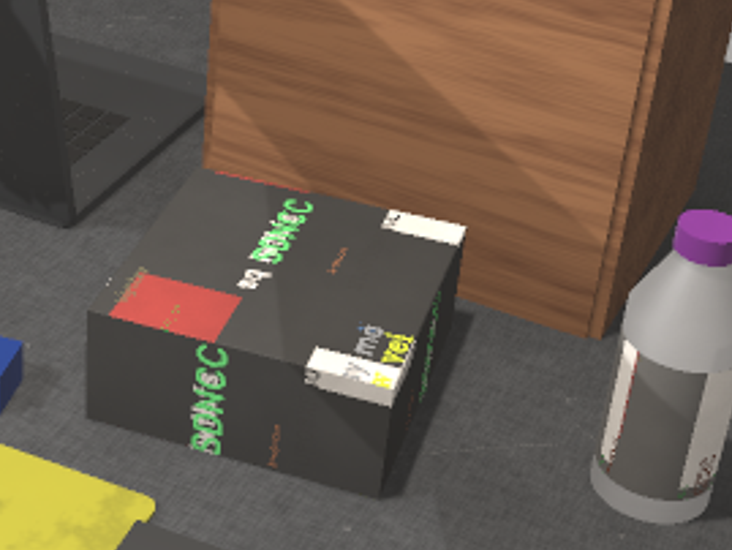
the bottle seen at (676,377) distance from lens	820 millimetres
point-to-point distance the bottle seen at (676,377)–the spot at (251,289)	215 millimetres
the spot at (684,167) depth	1088 millimetres
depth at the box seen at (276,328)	849 millimetres
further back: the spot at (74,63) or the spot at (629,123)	the spot at (74,63)
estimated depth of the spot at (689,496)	862 millimetres
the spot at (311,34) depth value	974 millimetres
